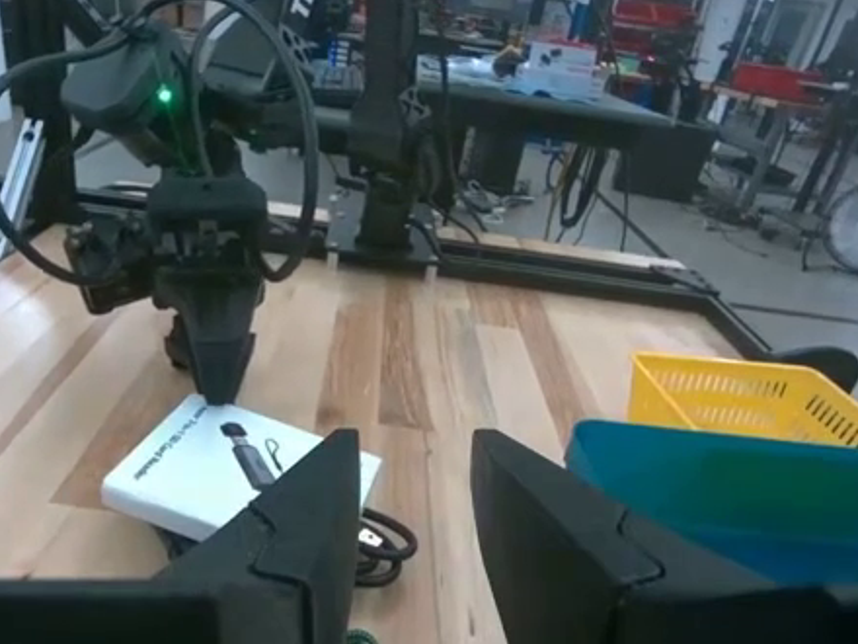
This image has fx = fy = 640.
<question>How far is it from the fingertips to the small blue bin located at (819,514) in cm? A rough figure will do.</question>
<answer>Approx. 40 cm</answer>
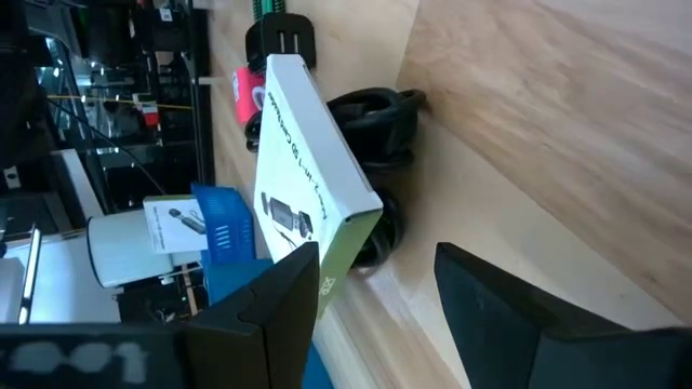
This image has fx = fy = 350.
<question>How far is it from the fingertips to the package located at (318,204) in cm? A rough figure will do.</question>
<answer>Approx. 3 cm</answer>
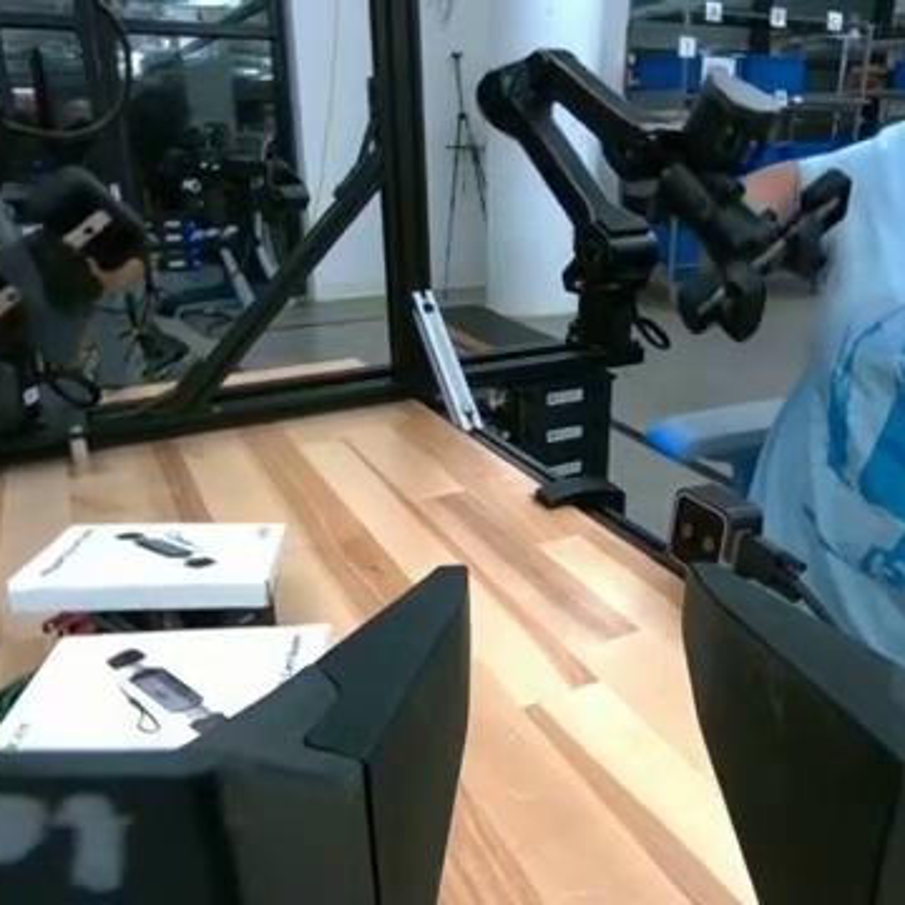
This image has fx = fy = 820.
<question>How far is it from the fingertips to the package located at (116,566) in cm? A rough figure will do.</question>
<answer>Approx. 34 cm</answer>
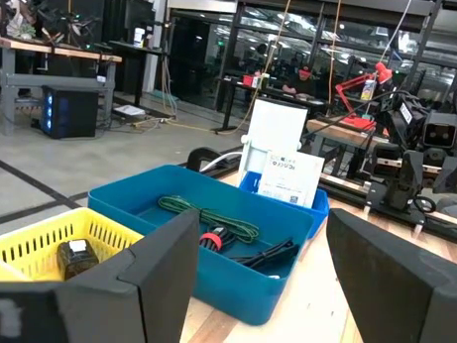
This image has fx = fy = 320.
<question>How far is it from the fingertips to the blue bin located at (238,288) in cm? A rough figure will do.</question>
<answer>Approx. 23 cm</answer>
